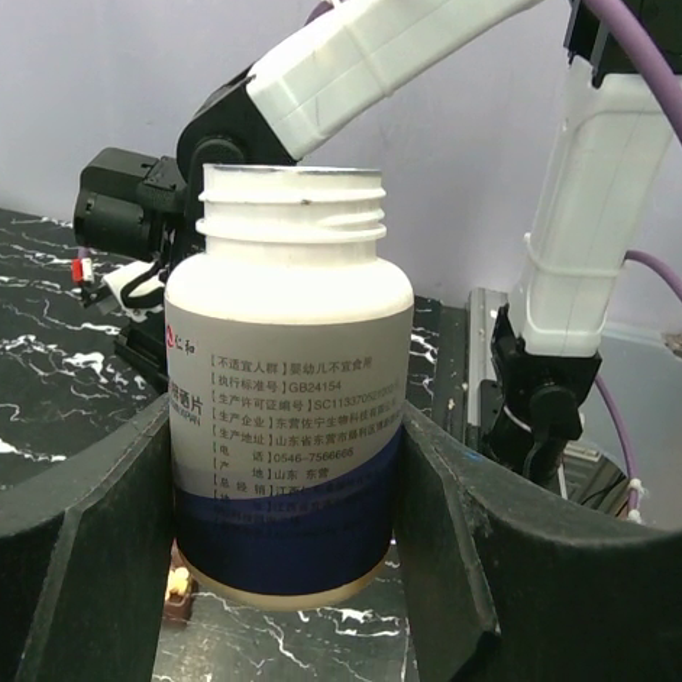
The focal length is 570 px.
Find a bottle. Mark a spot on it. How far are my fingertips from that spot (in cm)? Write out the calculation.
Where the fingertips would meet: pixel (284, 408), depth: about 14.9 cm
Bottle: pixel (291, 378), depth: about 9.6 cm
Forward = object depth - fingertip depth = 9.6 - 14.9 = -5.3 cm
Right of the fingertips: about 0.2 cm
Down from the fingertips: about -1.1 cm
Total distance = sqrt(forward^2 + right^2 + down^2) = sqrt((-5.3)^2 + 0.2^2 + (-1.1)^2) = 5.4 cm
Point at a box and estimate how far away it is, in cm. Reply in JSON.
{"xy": [180, 590], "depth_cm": 38.6}
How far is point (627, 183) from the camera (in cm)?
33.9
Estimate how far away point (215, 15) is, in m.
0.63
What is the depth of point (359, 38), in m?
0.30
